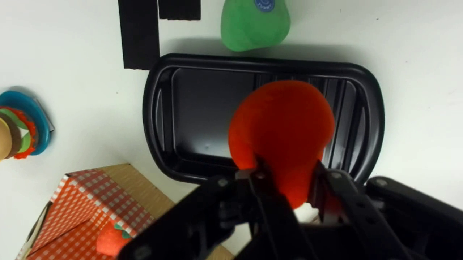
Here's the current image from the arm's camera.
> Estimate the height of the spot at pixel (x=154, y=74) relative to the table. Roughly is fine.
3 centimeters
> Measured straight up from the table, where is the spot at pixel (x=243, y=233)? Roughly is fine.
0 centimeters
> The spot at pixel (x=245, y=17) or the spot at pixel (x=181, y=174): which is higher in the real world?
the spot at pixel (x=245, y=17)
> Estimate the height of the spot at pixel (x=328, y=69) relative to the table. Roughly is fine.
3 centimeters
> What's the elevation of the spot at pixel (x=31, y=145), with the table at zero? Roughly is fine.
2 centimeters
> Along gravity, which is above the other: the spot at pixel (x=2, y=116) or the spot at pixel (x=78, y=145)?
the spot at pixel (x=2, y=116)
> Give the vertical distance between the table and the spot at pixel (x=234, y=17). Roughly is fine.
6 centimeters
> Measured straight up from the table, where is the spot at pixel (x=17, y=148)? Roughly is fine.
4 centimeters
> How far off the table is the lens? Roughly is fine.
30 centimeters
